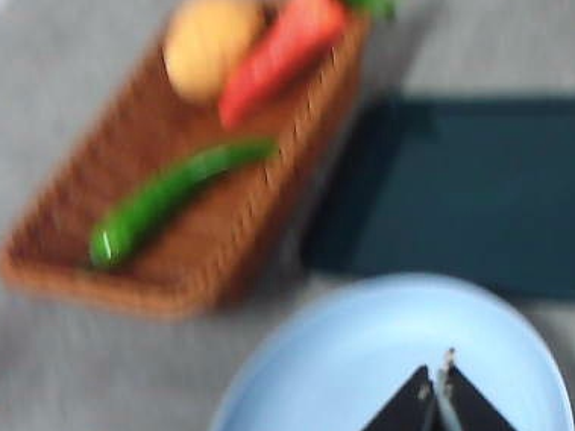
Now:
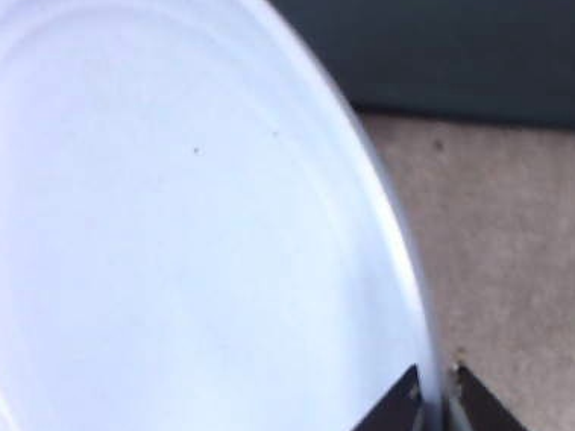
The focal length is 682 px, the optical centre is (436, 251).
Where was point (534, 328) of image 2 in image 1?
out of view
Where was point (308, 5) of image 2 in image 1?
[415, 215]
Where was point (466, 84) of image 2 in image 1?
[533, 271]
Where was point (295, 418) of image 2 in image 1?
out of view
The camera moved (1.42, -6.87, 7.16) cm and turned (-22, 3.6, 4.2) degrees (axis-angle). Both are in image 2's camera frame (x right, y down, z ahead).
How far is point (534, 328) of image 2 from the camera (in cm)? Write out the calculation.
Same point in image 1: out of view, so can't triangulate
Depth by eye ≈ 28.7 cm
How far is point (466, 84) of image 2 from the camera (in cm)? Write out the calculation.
Same point in image 1: (533, 271)
Lens distortion: small
With the camera's turn undone = (533, 271) rotated by (22, -3.6, -4.2) degrees = (485, -7)
Parallax in y = -7 − 84 = -91 px
Pixels from centre = -7 − 251 = -258 px
Depth = (focal length × move down − pixels from centre × move ahead) ÷ parallax = (682 × (-6.87) − (-258) × 7.16) ÷ (-91) = (-4685.34 − (-1847.28)) ÷ (-91) = -2838.06 ÷ (-91) = 31.2 cm
